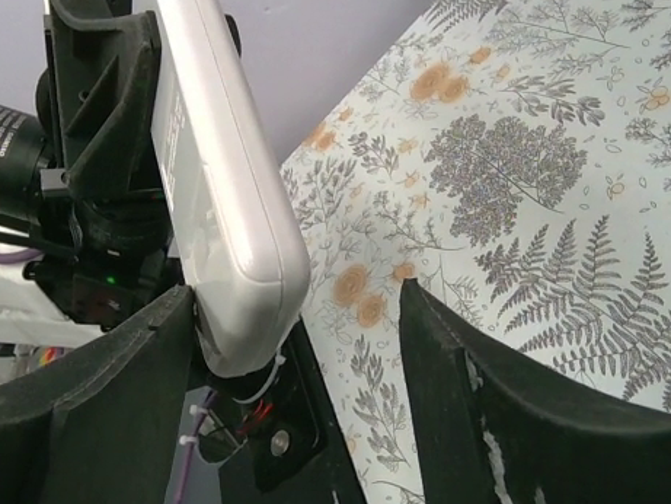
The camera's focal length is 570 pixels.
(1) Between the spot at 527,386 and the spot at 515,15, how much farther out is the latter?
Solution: 43 centimetres
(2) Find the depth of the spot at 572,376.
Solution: 32 centimetres
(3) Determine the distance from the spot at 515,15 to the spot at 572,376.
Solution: 34 centimetres
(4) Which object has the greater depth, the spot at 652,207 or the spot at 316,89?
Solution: the spot at 316,89
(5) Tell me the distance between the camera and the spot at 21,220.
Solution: 31 centimetres
